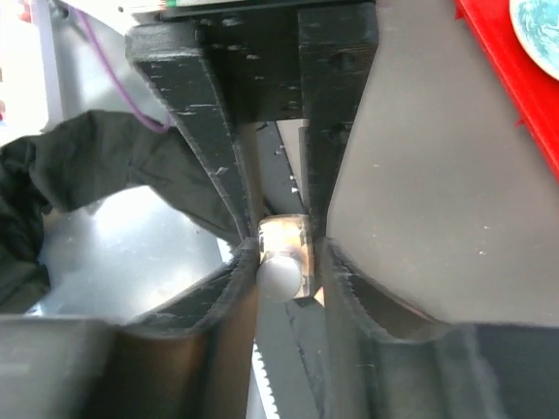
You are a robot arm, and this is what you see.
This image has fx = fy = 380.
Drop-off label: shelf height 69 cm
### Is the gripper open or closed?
The gripper is closed around a small object.

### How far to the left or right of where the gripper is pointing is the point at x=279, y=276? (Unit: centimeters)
left 0.3cm

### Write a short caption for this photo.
A gripper with black fingers holds a small, shiny cylindrical object above a grey surface, with something red nearby.

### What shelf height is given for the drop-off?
The drop-off shelf height is 69 cm.

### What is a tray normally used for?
A tray is normally used for holding or carrying items.

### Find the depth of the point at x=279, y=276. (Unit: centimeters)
12.5cm

